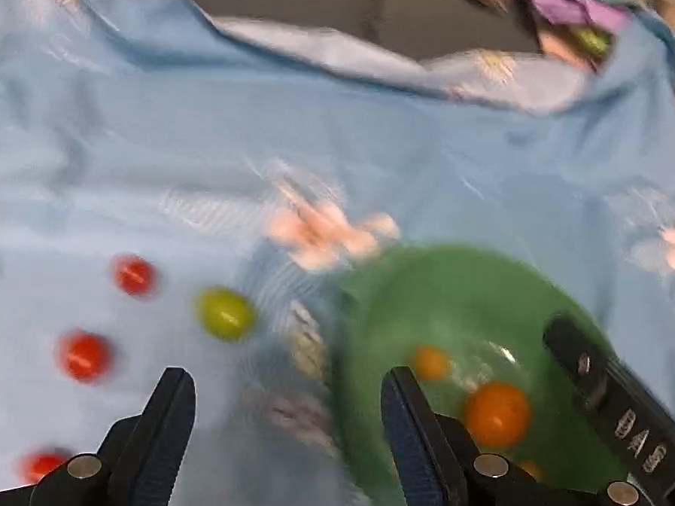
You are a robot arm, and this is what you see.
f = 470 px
| green fruit pixel | [225, 312] |
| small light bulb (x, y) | Not in frame |
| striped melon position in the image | Not found |
| bowl pixel | [417, 285] |
